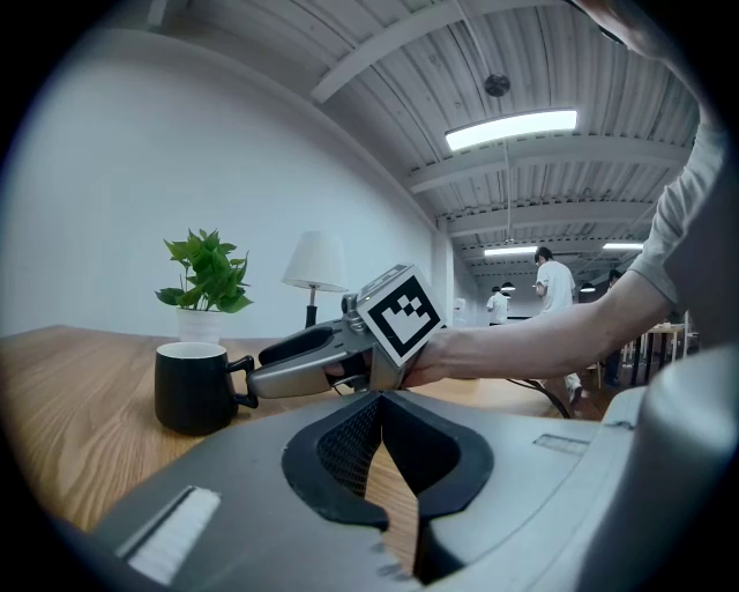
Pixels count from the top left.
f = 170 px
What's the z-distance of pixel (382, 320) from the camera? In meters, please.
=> About 0.137 meters.
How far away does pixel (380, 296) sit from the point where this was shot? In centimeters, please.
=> About 13.8 centimeters.
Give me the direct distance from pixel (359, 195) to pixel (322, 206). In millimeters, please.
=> About 466 millimeters.
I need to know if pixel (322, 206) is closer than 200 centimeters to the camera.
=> Yep.
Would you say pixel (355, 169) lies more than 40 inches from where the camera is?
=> Yep.
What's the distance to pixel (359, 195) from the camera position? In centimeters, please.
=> About 144.9 centimeters.
